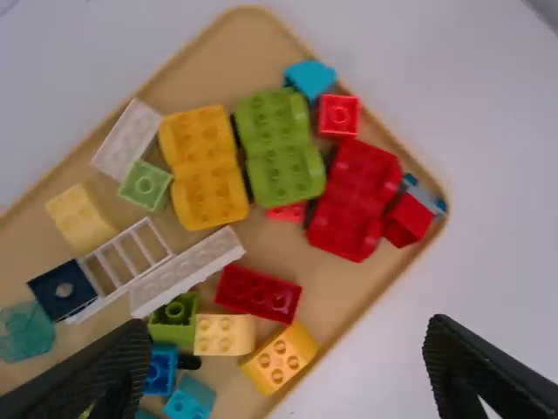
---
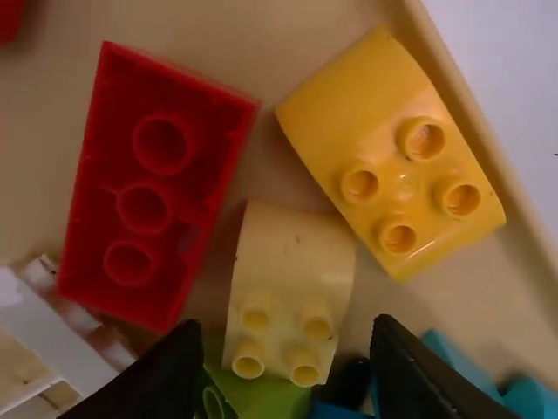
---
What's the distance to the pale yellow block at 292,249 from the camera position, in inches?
3.6 inches
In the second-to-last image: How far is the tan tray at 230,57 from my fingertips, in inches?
10.8 inches
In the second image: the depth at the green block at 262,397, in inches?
4.0 inches
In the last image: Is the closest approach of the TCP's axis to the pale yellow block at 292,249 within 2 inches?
yes
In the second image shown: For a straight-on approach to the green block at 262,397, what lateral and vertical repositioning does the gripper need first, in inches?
0.3 inches left, 0.8 inches down
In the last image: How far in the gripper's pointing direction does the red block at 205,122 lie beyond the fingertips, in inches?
0.3 inches
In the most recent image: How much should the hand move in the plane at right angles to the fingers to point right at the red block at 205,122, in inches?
0.7 inches left, 2.2 inches up
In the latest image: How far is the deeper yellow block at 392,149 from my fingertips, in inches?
2.3 inches
